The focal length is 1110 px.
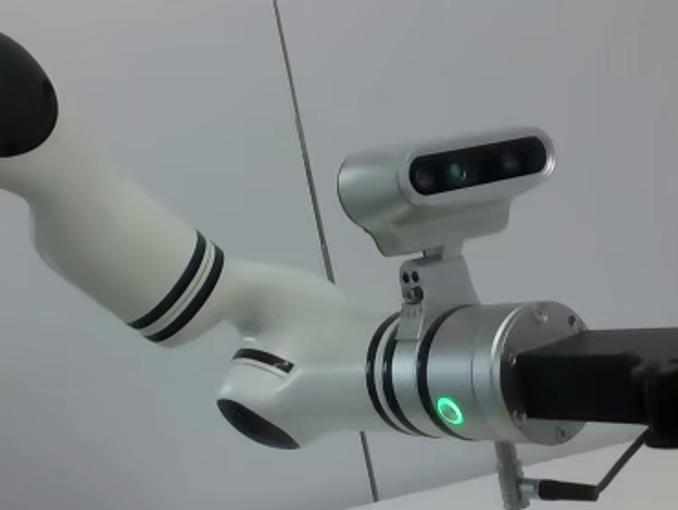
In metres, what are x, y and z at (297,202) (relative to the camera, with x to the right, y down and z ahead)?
(-0.033, -0.042, 0.899)

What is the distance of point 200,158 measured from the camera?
882mm

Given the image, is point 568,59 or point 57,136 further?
point 568,59

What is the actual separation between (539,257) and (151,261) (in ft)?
1.537

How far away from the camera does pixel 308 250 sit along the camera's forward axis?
904 millimetres

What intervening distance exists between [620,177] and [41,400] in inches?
20.11

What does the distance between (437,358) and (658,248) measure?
0.517m

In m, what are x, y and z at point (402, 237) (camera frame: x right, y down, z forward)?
(0.029, -0.008, 0.512)

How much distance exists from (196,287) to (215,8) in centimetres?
38.0

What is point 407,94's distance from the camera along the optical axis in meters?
0.911

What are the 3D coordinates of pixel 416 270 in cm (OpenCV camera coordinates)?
(3.7, 0.7, 52.4)

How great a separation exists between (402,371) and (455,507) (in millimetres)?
352

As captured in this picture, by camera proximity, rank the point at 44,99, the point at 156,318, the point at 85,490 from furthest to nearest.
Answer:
the point at 85,490 → the point at 156,318 → the point at 44,99

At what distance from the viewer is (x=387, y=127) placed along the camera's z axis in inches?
35.80

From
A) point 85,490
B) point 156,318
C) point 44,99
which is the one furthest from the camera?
point 85,490

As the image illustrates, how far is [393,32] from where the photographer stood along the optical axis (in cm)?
90.7

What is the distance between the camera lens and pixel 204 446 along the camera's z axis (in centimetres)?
88.9

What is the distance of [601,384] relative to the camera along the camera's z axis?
16.89 inches

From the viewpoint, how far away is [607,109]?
94.3 centimetres

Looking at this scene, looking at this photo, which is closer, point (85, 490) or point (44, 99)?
point (44, 99)

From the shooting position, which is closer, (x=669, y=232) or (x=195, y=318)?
(x=195, y=318)

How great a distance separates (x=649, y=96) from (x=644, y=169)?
6.2 cm

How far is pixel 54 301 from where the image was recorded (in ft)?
2.841
